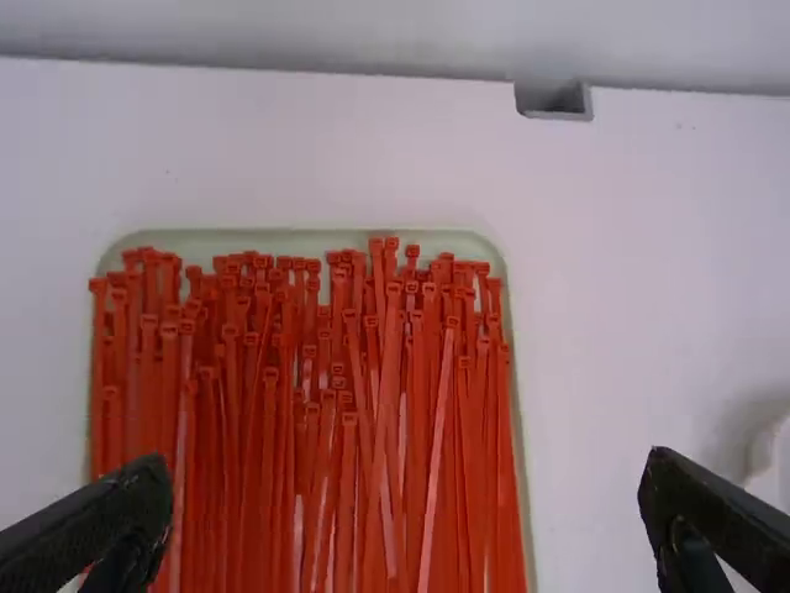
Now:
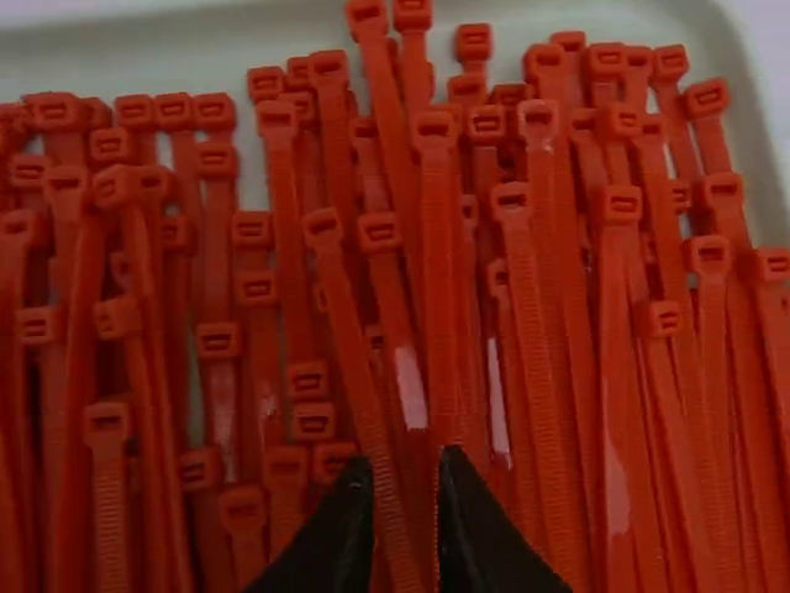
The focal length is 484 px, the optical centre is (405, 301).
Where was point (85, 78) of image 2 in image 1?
[266, 246]
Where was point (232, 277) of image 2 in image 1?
[315, 329]
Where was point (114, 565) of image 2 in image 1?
[269, 422]
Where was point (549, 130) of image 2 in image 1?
[433, 293]
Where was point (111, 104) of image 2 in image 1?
[275, 258]
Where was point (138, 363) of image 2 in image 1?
[284, 356]
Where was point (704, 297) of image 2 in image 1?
[479, 357]
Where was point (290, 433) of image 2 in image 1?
[331, 385]
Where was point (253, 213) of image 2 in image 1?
[325, 306]
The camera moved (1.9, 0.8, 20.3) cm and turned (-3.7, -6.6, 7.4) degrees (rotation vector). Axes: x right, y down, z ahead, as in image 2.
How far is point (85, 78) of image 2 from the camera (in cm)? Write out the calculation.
Match in image 1: (266, 246)
Lens distortion: small
Corrected for the turn = (266, 246) rotated by (3.7, 6.6, -7.4) degrees = (316, 231)
Parallax in x = 316 - 85 = 231 px
Pixels from centre = 316 - 405 = -89 px
Depth = (focal length × move right - pixels from centre × move ahead) / parallax = (484 × 1.9 - (-89) × 20.3) / 231 = (919.6 - (-1806.7)) / 231 = 2726.3 / 231 = 11.8 cm
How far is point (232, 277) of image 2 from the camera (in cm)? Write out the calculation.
Match in image 1: (315, 329)
Lens distortion: small
Corrected for the turn = (315, 329) rotated by (3.7, 6.6, -7.4) degrees = (374, 305)
Parallax in x = 374 - 232 = 142 px
Pixels from centre = 374 - 405 = -31 px
Depth = (focal length × move right - pixels from centre × move ahead) / parallax = (484 × 1.9 - (-31) × 20.3) / 142 = (919.6 - (-629.3)) / 142 = 1548.9 / 142 = 10.9 cm
